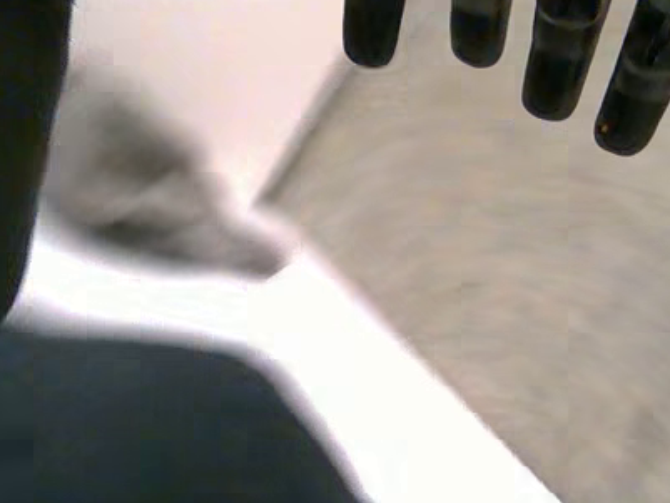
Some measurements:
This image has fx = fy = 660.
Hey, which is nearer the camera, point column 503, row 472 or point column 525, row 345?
Point column 503, row 472.
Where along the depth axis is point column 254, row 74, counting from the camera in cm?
86.2 cm.
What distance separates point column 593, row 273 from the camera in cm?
64.0 cm.
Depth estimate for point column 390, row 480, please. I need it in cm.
43.8 cm.
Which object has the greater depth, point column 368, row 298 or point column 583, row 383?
Point column 368, row 298.
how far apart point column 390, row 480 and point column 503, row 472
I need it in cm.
18.9 cm.
